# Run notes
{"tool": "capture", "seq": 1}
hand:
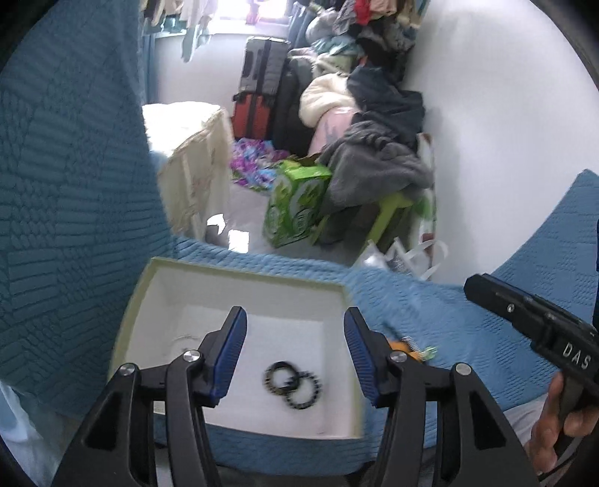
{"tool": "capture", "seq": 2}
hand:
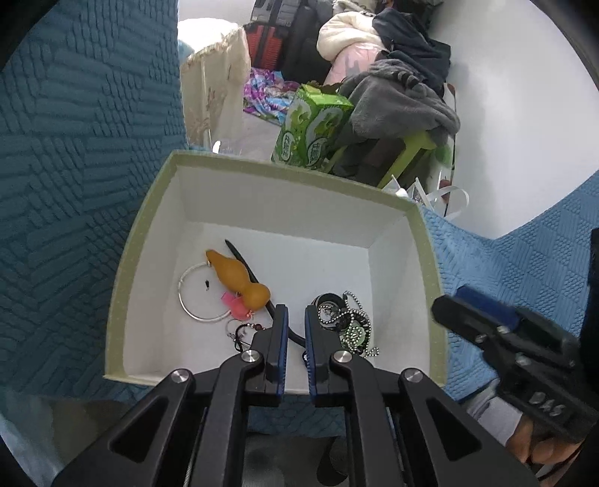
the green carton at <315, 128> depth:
70.4 centimetres.
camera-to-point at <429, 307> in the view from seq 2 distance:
18.1 centimetres.
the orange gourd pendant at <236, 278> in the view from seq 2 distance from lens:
22.0 centimetres.
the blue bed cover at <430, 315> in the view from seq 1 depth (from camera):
41.6 centimetres.
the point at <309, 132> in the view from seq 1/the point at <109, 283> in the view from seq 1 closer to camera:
The point at <109, 283> in the view from seq 1.
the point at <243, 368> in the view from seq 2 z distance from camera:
7.2 centimetres.
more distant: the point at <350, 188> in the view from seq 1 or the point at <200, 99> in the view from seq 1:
The point at <200, 99> in the view from seq 1.
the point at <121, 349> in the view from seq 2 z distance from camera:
10.6 centimetres.
